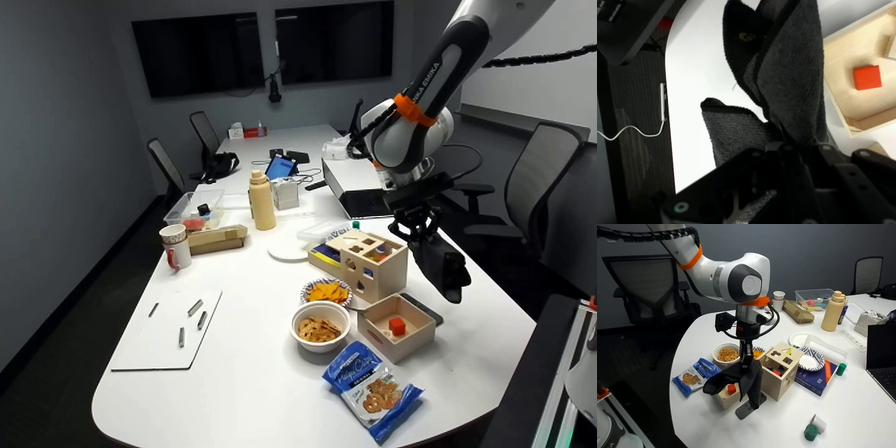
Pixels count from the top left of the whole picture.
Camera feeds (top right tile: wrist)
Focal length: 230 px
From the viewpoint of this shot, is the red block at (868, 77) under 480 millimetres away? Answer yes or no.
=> Yes.
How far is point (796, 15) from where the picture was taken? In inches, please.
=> About 4.8 inches.
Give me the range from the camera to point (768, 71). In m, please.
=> About 0.131 metres.
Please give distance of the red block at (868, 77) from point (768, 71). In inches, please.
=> About 9.0 inches.
